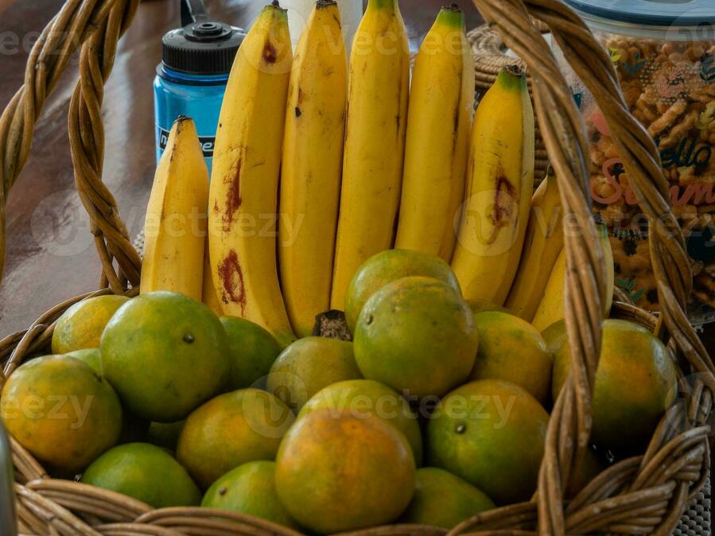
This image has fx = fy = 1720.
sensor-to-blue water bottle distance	1.170 meters
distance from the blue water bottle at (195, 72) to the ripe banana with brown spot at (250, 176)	0.171 meters
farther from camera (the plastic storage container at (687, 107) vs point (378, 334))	the plastic storage container at (687, 107)
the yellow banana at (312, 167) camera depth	1.021 meters
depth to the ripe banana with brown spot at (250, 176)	1.025 meters
